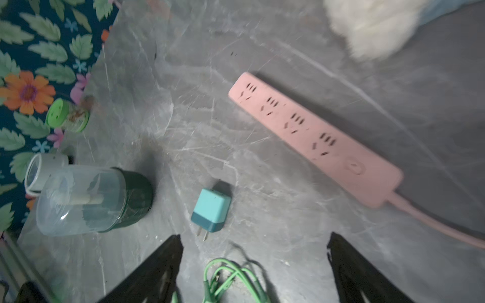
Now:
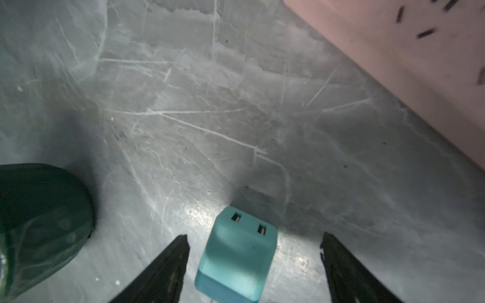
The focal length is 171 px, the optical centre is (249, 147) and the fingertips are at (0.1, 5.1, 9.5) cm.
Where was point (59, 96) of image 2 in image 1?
[148, 145]
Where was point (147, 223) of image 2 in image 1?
[175, 202]
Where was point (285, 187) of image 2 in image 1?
[236, 178]
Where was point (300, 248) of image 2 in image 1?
[242, 208]
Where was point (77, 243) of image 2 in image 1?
[144, 208]
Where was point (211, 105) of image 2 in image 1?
[208, 144]
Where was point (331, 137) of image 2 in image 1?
[254, 154]
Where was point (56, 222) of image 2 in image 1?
[140, 194]
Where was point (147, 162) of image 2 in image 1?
[179, 171]
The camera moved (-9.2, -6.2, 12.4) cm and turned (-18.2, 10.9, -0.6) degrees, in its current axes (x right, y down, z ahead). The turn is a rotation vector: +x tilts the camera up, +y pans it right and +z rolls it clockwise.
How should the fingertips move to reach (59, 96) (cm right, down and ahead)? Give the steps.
Match in image 1: (148, 145)
Lens distortion: small, but non-square pixels can throw off triangulation
Depth by eye ≈ 15.1 cm
Right of the camera ≈ -17.0 cm
Down from the camera ≈ -4.2 cm
Offset = (right, down, depth) − fingertips = (-17.0, -4.2, 15.1) − (0.1, 5.1, 9.5) = (-17.1, -9.3, 5.6) cm
Between the fingers? no
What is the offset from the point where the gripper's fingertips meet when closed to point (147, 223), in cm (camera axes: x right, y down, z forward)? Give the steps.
Match in image 1: (175, 202)
Lens distortion: small
With the camera's turn undone = (175, 202) rotated by (18.2, -10.9, 0.6) degrees = (137, 147)
Shift in y = 147 − 223 = -76 px
Pixels from centre = 147 − 147 = 0 px
Depth = (focal length × move down − pixels from centre × move ahead) / shift = (171 × (-6.2) − 0 × 12.4) / (-76) = (-1060.2 − 0) / (-76) = -1060.2 / (-76) = 14.0 cm
Right of the camera ≈ -8.5 cm
Down from the camera ≈ 5.8 cm
Offset = (right, down, depth) − fingertips = (-8.5, 5.8, 14.0) − (0.1, 5.1, 9.5) = (-8.6, 0.7, 4.5) cm
Between the fingers? no
